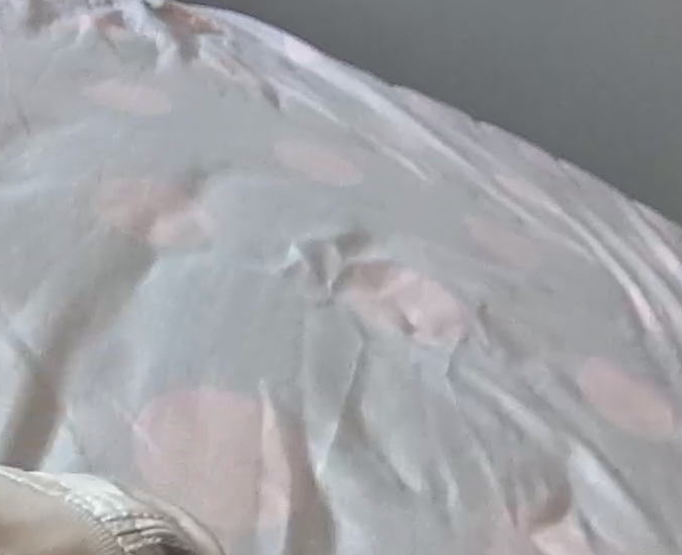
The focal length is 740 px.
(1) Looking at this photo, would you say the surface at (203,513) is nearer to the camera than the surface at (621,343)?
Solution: yes
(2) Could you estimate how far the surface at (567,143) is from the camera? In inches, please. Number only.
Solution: 63.0
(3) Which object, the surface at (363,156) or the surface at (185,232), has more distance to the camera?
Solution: surface at (363,156)
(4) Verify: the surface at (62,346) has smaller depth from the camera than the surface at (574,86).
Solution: yes
